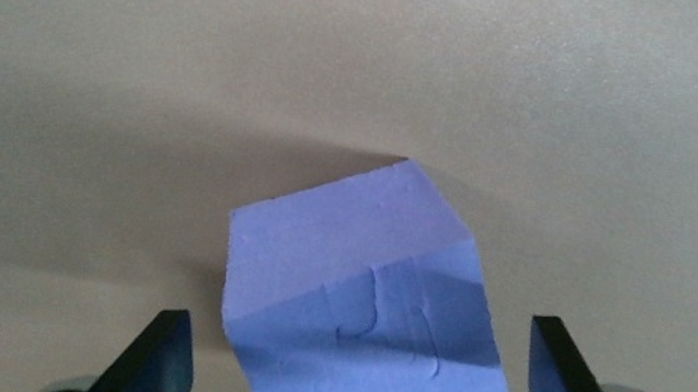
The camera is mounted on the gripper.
Teleop check: in the wrist view, should I jog up or down to line up with the block at x=358, y=317, and how far?
up by 0.8 in
